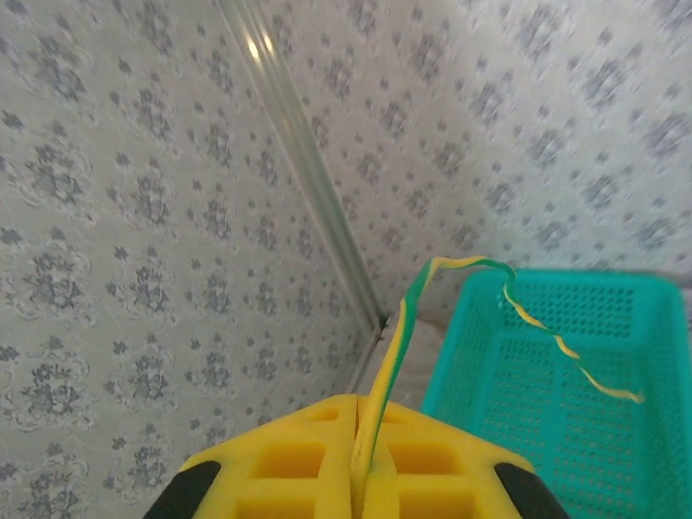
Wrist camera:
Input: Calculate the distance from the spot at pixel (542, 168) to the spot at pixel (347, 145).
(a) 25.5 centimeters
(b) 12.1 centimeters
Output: a
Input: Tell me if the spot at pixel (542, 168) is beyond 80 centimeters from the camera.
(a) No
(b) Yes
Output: a
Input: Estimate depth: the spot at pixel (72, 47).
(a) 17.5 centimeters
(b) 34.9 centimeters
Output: b
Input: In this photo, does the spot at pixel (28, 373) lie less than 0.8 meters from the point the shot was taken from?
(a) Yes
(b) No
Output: a
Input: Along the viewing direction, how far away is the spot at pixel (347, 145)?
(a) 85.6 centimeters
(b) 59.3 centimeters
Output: b
